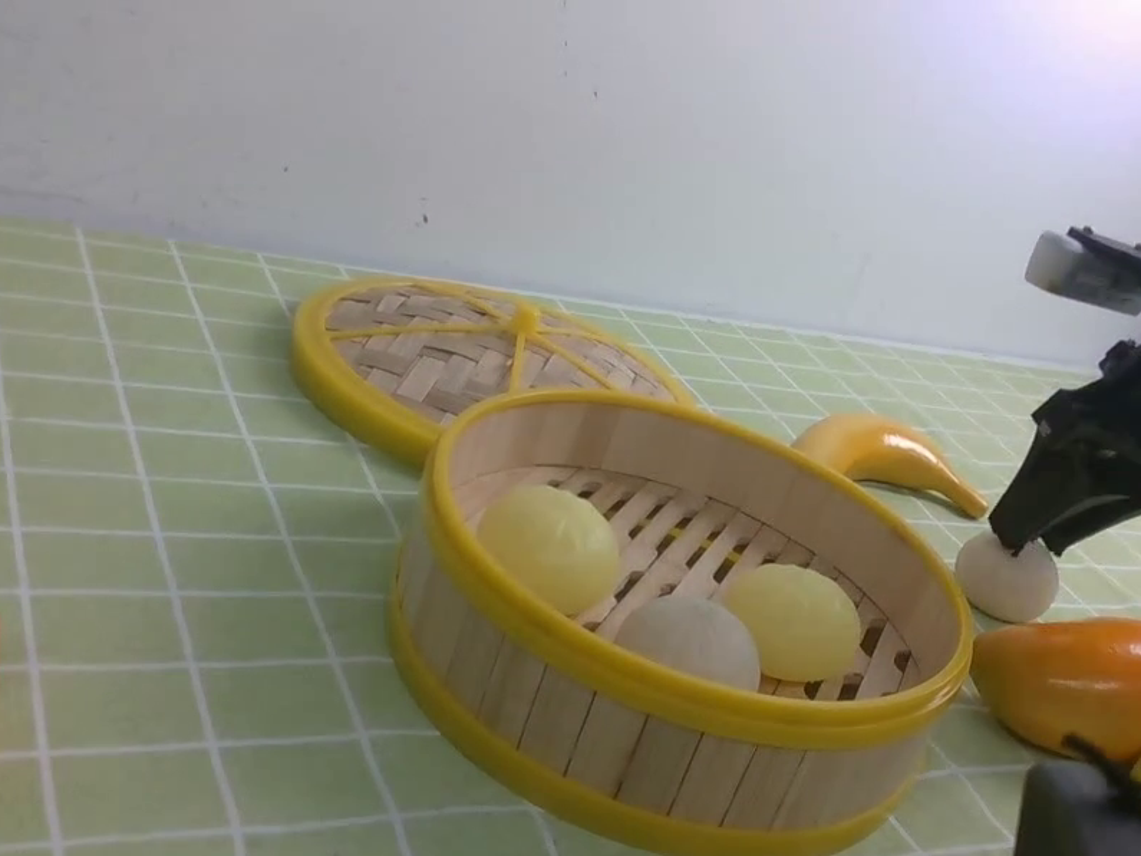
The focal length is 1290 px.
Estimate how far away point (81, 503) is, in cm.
49.3
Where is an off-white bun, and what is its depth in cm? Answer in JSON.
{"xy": [1009, 583], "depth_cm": 64.1}
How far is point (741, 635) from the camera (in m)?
0.447
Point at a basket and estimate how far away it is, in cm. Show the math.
Pixel: (716, 773)
Edge pixels: (414, 526), (925, 734)
Apparent span = √((925 - 414)² + (734 - 526)²) = 552 px
Actual span ≈ 19.3 cm
Distance from the camera = focal length × actual span / apparent span = 1290 × 19.3 / 552 = 45.1 cm
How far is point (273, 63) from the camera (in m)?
0.707
